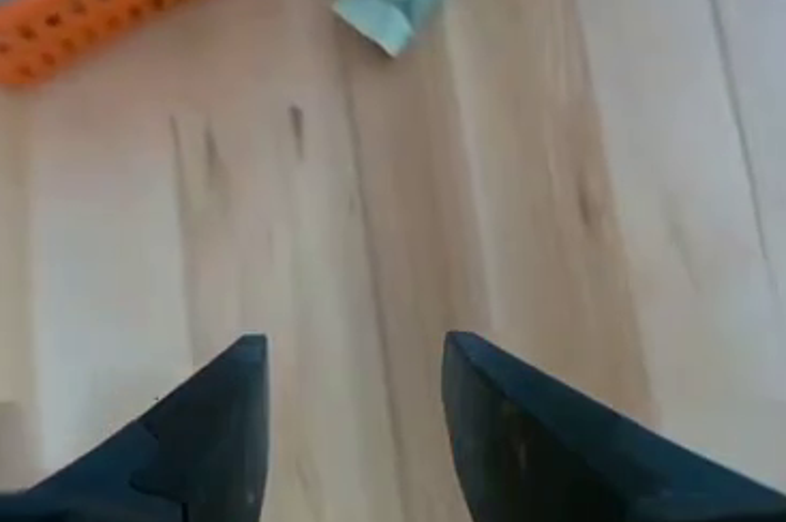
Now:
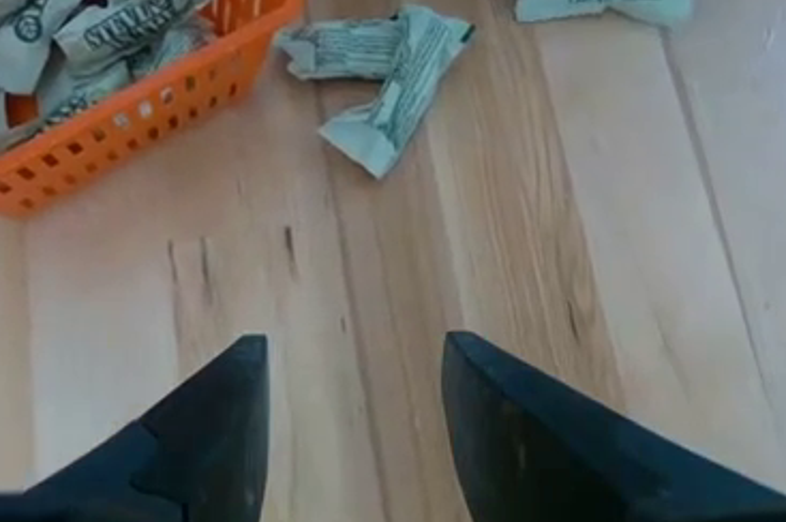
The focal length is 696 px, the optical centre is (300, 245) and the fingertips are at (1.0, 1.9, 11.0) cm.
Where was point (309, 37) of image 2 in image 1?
out of view
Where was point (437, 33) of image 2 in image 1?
out of view
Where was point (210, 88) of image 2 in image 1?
out of view
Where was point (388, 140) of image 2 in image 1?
[404, 16]
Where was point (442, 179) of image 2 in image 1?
[457, 60]
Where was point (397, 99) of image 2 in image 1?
out of view
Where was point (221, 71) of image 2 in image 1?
out of view
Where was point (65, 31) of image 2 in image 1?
out of view
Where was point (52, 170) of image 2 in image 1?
[51, 31]
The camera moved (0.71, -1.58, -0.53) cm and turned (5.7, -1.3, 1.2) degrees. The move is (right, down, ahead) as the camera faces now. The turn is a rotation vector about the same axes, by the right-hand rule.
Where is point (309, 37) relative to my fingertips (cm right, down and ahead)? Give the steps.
In image 1: out of view, so can't triangulate
Depth by eye ≈ 22.4 cm
Right of the camera = (x - centre x) * depth / focal length = (309 - 300) * 22.4 / 696 = 0.3 cm
Down from the camera = (y - centre y) * depth / focal length = (37 - 245) * 22.4 / 696 = -6.7 cm
From the fingertips = (right, down, depth) - fingertips = (0.3, -6.7, 22.4) - (1.0, 1.9, 11.0) = (-0.7, -8.6, 11.4) cm
If I closed now, would that point be between the fingertips? no
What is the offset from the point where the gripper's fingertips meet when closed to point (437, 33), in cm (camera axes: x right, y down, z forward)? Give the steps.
In image 1: out of view, so can't triangulate
Depth by eye ≈ 21.7 cm
Right of the camera = (x - centre x) * depth / focal length = (437 - 300) * 21.7 / 696 = 4.3 cm
Down from the camera = (y - centre y) * depth / focal length = (33 - 245) * 21.7 / 696 = -6.6 cm
From the fingertips = (right, down, depth) - fingertips = (4.3, -6.6, 21.7) - (1.0, 1.9, 11.0) = (3.3, -8.5, 10.7) cm
If I closed now, would that point be between the fingertips? no
